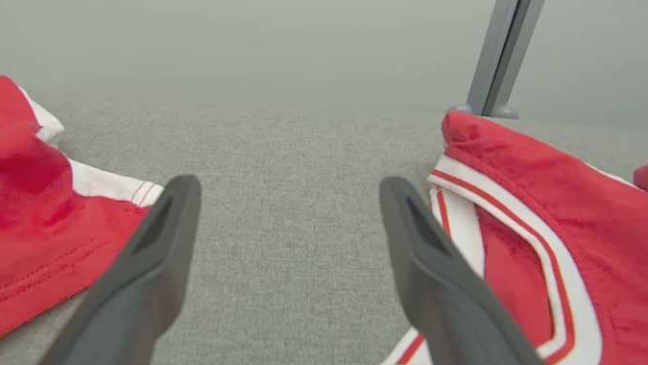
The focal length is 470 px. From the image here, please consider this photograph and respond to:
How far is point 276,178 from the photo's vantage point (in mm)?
293

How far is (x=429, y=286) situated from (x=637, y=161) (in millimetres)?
352

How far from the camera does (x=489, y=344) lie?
6.7 centimetres

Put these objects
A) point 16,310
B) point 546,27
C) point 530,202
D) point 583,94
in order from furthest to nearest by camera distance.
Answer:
point 583,94, point 546,27, point 530,202, point 16,310

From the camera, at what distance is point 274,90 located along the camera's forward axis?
0.687 m

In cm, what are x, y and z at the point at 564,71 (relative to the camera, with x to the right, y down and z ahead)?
(34.3, -15.8, 67.3)

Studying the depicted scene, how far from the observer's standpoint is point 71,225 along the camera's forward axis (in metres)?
0.224

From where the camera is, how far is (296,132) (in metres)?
0.350

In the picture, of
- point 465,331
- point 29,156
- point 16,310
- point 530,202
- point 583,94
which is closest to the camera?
point 465,331

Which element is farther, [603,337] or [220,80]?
[220,80]

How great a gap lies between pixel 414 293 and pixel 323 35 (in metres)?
0.598

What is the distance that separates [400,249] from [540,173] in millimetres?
191

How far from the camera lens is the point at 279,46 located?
2.128ft

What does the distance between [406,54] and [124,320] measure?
633 millimetres

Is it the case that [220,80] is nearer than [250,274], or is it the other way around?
[250,274]

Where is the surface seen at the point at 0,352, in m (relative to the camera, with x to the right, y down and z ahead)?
(-0.131, 0.069, 0.182)

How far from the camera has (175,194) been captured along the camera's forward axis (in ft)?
0.305

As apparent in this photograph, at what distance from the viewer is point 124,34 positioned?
64.0 centimetres

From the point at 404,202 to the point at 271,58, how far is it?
0.600 metres

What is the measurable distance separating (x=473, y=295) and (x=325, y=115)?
1.056ft

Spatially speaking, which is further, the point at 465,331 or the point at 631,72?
the point at 631,72

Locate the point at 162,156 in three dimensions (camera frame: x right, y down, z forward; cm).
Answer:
(-10.7, -1.7, 30.4)

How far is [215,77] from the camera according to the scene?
0.677 m
